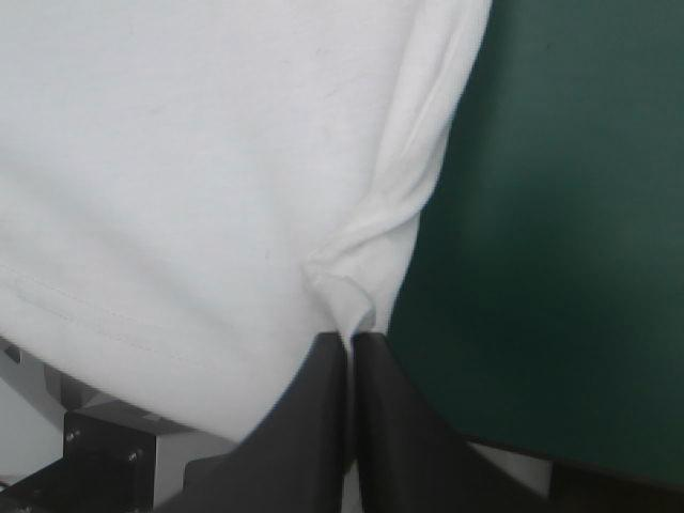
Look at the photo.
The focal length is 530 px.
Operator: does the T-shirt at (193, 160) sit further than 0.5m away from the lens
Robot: Nope.
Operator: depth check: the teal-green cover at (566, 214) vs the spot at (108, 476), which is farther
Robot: The spot at (108, 476).
